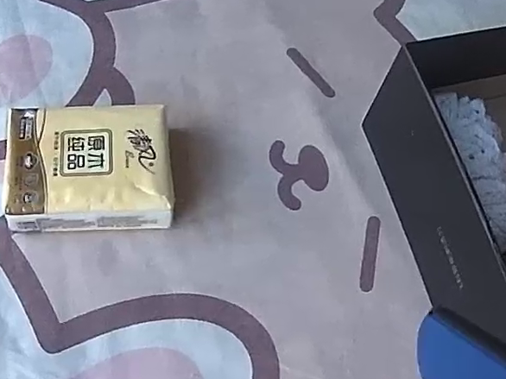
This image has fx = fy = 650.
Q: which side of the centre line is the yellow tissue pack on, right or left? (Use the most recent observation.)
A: Left.
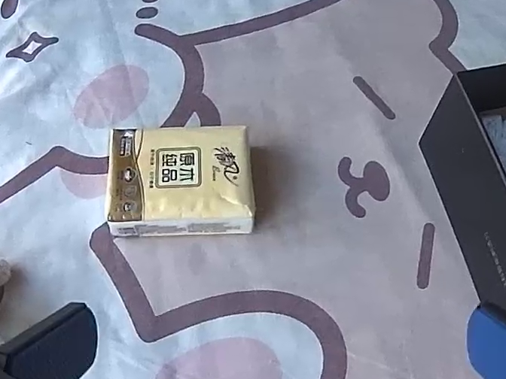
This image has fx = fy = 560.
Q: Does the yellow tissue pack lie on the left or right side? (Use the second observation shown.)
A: Left.
